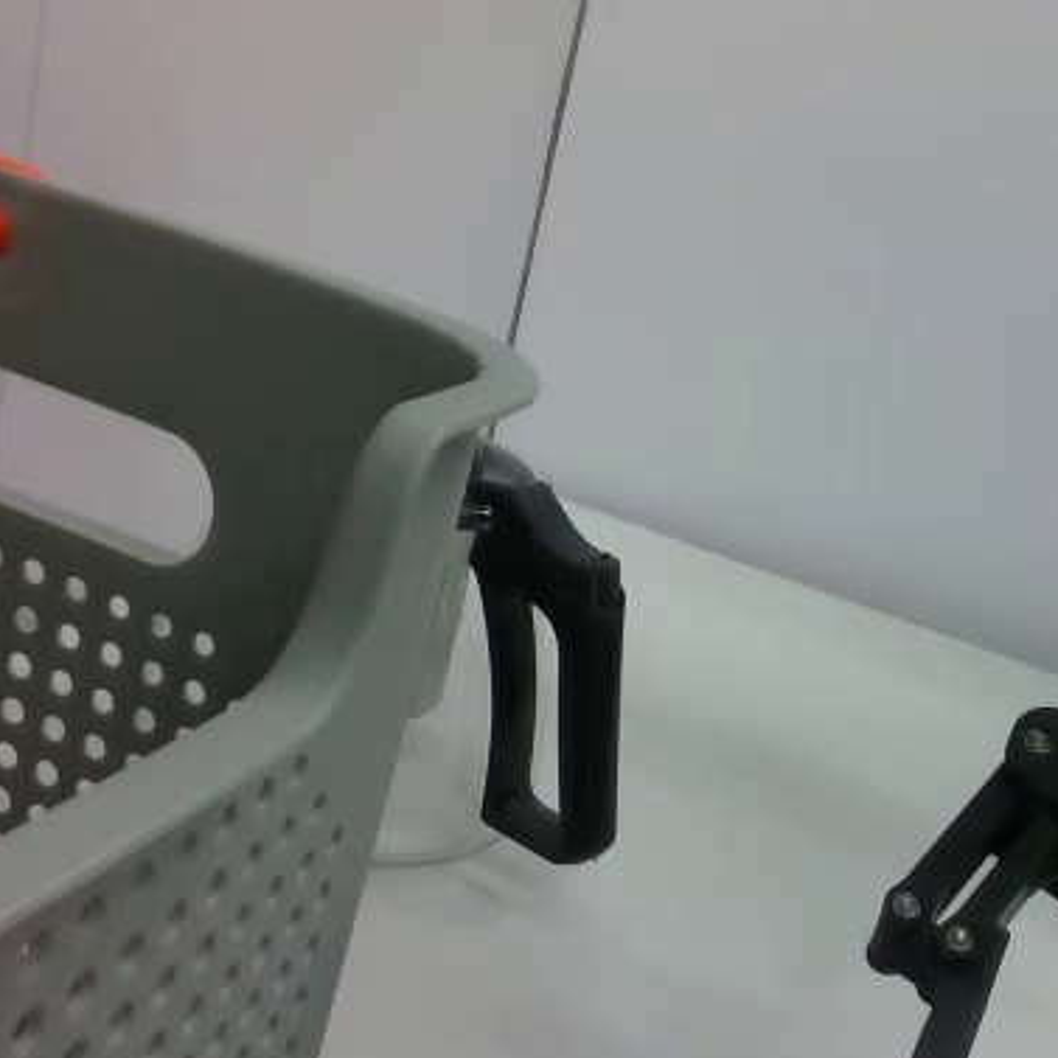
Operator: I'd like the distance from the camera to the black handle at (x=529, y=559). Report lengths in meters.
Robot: About 0.472 m.
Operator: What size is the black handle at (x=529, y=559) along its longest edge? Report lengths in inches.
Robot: About 4.3 in.
